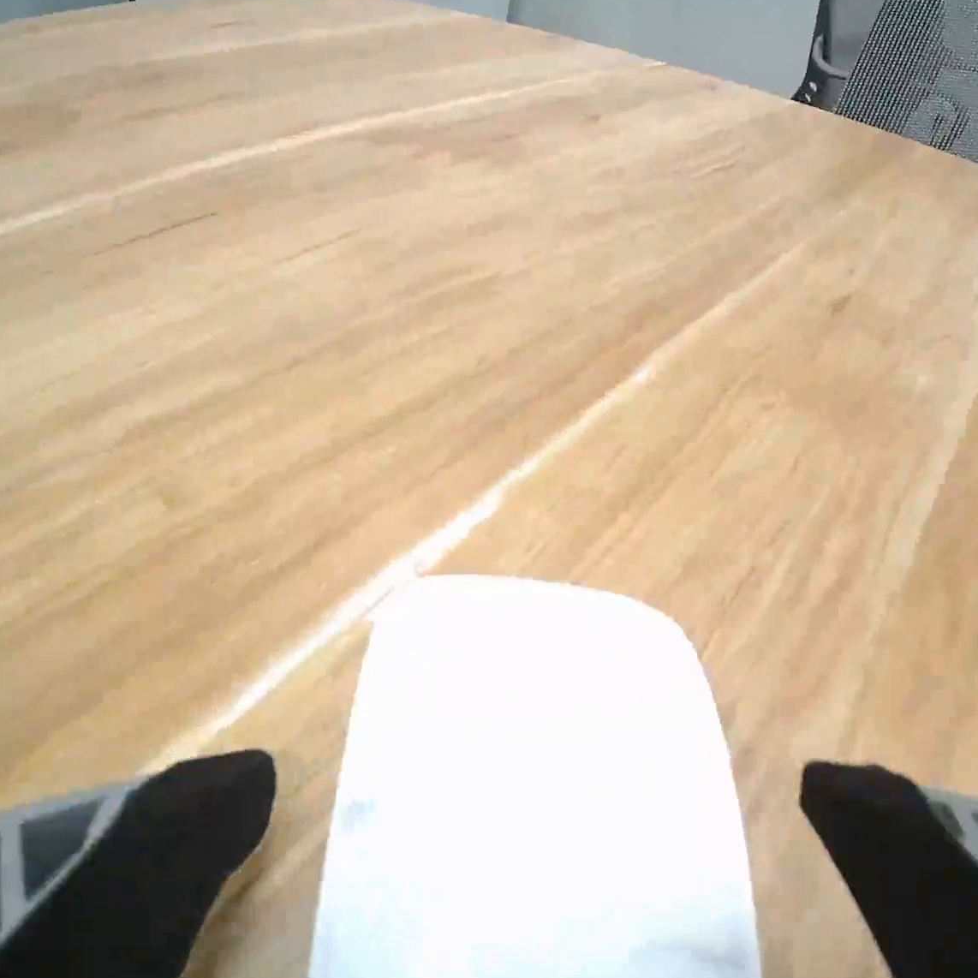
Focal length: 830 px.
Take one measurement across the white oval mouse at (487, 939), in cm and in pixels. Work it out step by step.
Actual span ≈ 5.8 cm
Endpoints: (316, 928), (758, 958)
Span in the image = √((758 − 316)² + (958 − 928)²) = 443 px
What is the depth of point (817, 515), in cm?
20.6
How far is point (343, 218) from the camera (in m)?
0.294
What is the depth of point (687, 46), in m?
2.249
